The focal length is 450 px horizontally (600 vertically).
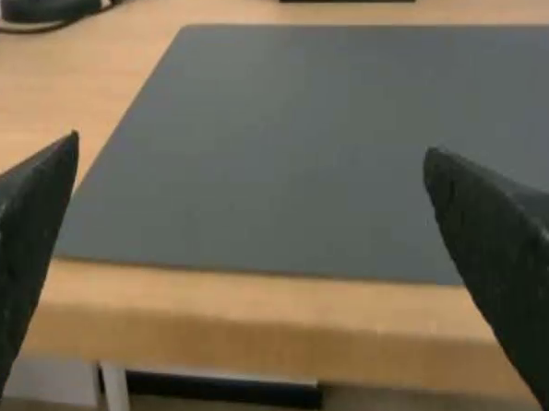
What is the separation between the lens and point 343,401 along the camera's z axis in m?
1.174

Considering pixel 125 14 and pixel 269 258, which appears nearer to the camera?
pixel 269 258

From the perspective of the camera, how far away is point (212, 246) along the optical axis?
22.5 cm

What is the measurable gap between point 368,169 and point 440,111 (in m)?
0.106

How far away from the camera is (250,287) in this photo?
0.209m

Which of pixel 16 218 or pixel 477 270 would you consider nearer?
pixel 16 218

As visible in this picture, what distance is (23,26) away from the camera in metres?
0.566

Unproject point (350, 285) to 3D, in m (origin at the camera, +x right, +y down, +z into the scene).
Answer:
(0.033, 0.027, 0.213)

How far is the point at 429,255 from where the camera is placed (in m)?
0.228

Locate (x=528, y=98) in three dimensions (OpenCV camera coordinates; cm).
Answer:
(20.3, -6.6, 38.9)

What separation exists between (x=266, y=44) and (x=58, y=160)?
1.325 feet

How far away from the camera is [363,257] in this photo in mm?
225

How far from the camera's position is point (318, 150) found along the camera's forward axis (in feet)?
1.002

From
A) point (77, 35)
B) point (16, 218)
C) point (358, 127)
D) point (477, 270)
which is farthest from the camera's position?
point (77, 35)

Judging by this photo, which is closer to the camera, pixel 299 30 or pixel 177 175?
pixel 177 175

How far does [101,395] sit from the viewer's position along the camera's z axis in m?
1.119

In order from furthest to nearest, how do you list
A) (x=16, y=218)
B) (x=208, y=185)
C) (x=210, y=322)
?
(x=208, y=185) > (x=210, y=322) > (x=16, y=218)

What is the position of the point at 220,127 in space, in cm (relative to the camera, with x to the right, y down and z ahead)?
(-4.0, -4.3, 32.8)

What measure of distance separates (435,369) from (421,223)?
0.065 m

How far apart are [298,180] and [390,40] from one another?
29.7 centimetres

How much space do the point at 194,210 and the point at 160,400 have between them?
99.5cm

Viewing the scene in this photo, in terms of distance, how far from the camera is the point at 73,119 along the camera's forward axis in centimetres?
33.7

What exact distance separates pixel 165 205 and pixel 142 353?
0.230ft
